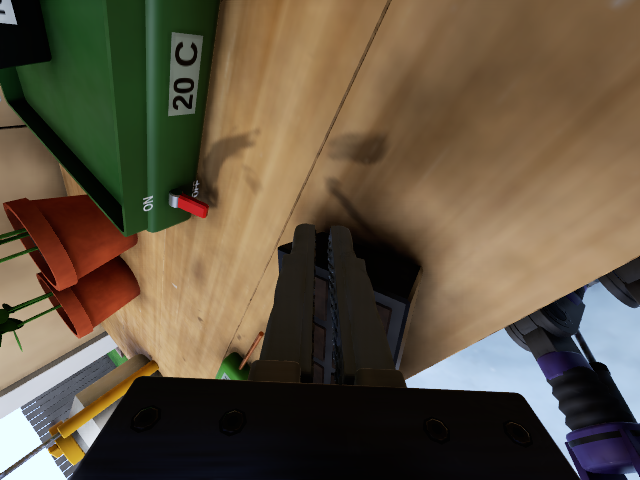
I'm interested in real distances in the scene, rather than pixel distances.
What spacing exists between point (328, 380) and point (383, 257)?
0.103 meters

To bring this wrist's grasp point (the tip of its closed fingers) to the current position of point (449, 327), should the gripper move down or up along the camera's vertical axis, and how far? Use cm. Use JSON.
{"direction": "down", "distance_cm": 5.8}

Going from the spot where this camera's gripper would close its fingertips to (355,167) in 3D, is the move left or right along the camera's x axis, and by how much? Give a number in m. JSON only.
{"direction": "right", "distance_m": 0.021}

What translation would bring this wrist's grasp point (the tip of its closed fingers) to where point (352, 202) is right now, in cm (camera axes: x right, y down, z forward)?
(2.1, -2.4, 2.5)

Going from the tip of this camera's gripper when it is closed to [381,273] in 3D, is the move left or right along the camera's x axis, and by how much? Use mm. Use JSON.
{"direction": "right", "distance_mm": 34}

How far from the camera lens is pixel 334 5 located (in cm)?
15.0

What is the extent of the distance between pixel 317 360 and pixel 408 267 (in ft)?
0.320

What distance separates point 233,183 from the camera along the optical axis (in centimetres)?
25.8

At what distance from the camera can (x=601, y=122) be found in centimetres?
11.2

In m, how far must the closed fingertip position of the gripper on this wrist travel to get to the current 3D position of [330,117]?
0.075

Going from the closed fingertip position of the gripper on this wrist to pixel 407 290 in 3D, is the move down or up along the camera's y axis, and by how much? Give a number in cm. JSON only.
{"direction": "down", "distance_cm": 2.8}

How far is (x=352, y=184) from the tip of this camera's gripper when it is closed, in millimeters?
45

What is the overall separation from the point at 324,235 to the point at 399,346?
8.9 cm

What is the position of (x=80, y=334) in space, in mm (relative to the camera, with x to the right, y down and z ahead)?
(-394, 155, 477)

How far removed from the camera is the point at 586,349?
2.020 ft

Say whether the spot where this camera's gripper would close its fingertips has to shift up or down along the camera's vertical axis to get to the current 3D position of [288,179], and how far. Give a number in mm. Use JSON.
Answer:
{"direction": "up", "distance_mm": 44}

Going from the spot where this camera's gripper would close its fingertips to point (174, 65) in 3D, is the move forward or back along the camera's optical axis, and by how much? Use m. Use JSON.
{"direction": "forward", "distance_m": 0.021}

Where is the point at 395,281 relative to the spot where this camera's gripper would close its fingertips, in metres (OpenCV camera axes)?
(0.041, 0.024, -0.007)

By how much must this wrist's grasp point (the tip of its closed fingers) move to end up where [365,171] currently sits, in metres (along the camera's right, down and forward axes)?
(0.027, -0.041, 0.010)

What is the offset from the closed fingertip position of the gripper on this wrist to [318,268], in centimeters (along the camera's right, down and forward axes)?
(-0.2, 1.8, 0.4)
